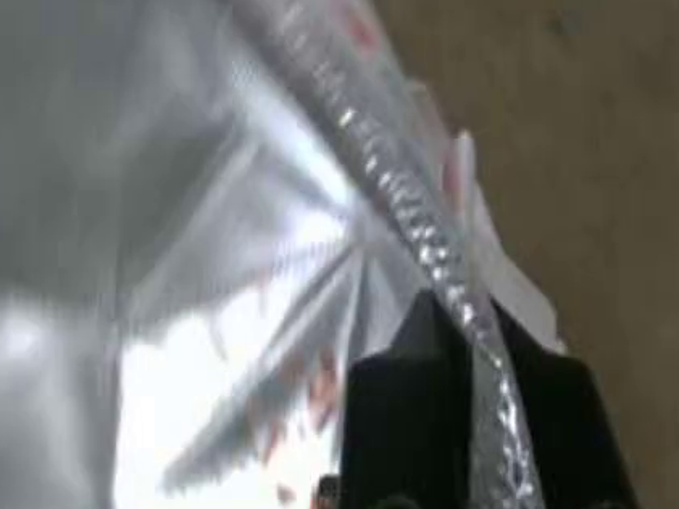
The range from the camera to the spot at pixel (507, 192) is 552 mm.
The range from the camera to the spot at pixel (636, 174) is 553 mm.
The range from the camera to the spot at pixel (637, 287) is 498 mm.
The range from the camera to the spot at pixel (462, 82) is 622 mm.
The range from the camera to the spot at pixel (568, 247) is 520 mm.
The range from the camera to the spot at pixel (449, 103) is 606 mm.
